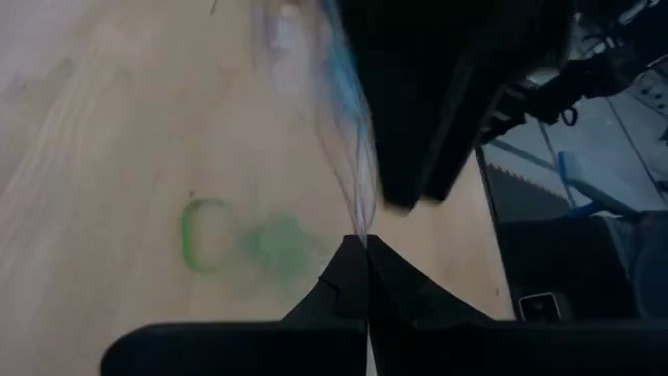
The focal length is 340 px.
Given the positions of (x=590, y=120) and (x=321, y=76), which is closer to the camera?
(x=321, y=76)

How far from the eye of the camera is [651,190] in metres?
2.988

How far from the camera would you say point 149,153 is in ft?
0.926

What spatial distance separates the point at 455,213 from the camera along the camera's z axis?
44.3 centimetres

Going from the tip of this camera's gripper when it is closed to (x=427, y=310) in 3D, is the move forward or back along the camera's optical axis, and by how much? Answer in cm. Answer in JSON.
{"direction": "back", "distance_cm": 4.8}

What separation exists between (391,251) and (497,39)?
6.9 centimetres

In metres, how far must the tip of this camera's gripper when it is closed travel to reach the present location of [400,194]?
0.027

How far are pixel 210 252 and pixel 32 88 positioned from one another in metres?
0.187

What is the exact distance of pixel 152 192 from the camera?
0.269 metres

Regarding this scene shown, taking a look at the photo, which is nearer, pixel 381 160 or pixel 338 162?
pixel 381 160

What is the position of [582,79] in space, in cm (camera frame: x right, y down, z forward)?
(47.7, -21.5, 64.6)

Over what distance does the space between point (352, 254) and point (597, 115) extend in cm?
405.3

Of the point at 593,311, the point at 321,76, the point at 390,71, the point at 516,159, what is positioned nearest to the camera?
the point at 390,71

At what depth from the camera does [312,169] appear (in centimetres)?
35.9

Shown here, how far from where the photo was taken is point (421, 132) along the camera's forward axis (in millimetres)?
112

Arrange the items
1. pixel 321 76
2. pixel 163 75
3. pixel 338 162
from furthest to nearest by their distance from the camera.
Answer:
pixel 321 76
pixel 338 162
pixel 163 75

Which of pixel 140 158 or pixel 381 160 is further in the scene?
pixel 140 158

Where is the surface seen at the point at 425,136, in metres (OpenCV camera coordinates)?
(0.029, -0.018, 0.112)

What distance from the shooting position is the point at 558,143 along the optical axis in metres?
2.506

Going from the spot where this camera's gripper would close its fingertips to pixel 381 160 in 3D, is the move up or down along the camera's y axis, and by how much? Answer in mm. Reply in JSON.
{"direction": "up", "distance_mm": 30}

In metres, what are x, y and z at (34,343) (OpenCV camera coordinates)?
(-0.179, 0.090, 0.199)

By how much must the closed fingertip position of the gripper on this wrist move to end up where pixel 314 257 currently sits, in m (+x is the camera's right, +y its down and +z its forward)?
(-0.030, 0.043, 0.205)

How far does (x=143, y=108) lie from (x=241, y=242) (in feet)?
0.486

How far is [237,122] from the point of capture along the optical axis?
33.9 cm

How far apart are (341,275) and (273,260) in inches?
9.00

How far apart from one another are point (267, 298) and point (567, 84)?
2.333 feet

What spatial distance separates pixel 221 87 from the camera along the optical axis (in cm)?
34.8
